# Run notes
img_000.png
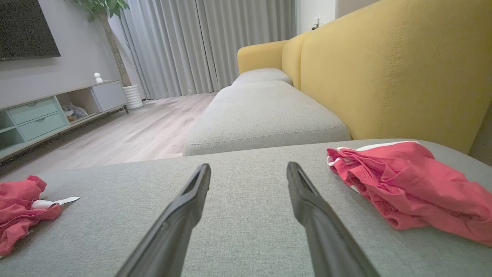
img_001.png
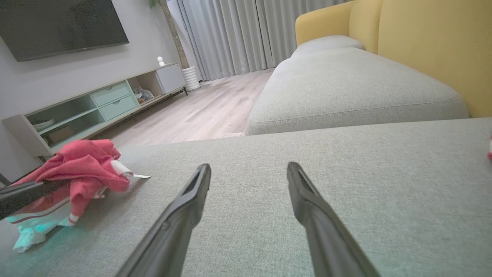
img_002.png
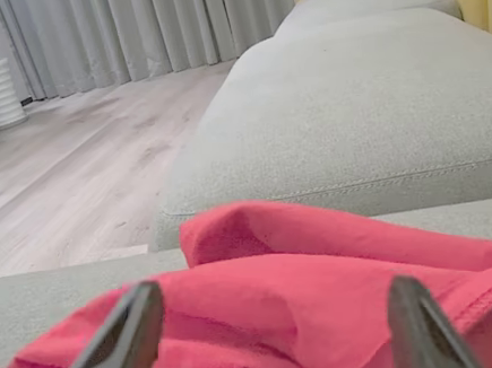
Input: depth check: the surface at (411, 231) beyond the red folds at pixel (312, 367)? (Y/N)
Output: Y.
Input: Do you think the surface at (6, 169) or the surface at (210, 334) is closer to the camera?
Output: The surface at (210, 334).
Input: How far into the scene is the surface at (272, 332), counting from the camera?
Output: 20 centimetres.
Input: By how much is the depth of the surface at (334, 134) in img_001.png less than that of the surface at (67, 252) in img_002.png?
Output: 112 centimetres.
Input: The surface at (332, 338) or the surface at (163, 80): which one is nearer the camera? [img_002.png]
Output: The surface at (332, 338).
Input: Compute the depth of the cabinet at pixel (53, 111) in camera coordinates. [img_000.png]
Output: 176 centimetres.
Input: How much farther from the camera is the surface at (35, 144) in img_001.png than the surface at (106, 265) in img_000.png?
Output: 129 centimetres.
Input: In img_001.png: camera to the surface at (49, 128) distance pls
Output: 154 centimetres.
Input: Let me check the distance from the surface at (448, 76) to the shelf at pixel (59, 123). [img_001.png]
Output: 246 centimetres.
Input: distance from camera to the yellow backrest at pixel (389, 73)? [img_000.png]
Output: 46 centimetres.
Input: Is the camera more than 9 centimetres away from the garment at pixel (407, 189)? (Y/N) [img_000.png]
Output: Y.
